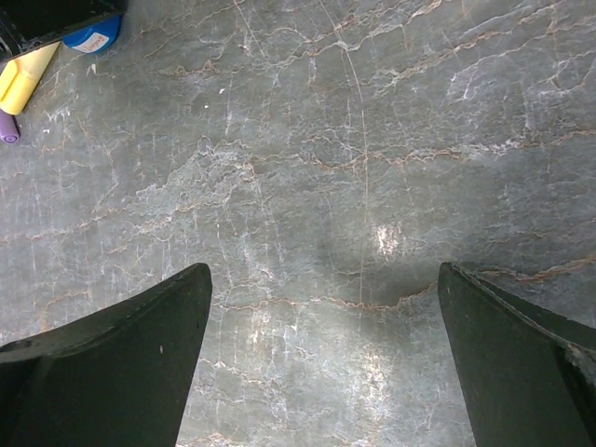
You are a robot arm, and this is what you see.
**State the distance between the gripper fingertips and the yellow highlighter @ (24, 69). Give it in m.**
approx. 0.312m

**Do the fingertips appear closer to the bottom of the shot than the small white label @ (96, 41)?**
yes

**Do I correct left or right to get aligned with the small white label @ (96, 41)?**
left

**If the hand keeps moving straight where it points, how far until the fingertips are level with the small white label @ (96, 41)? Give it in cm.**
approx. 17.4cm

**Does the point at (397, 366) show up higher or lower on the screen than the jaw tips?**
lower

